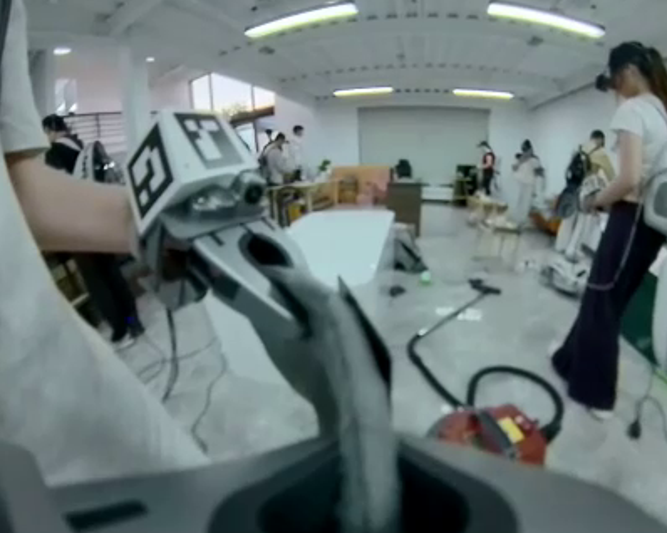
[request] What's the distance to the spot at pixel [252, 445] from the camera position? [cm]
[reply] About 85.4 cm from the camera.
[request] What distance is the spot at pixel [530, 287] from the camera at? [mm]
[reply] It's about 1797 mm away.
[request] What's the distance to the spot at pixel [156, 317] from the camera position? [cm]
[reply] Depth: 197.4 cm.
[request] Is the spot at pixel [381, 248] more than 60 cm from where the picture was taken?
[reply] Yep.
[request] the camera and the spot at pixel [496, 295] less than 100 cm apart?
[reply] Nope.
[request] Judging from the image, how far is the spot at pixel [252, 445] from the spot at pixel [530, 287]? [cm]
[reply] I'd say 232.8 cm.
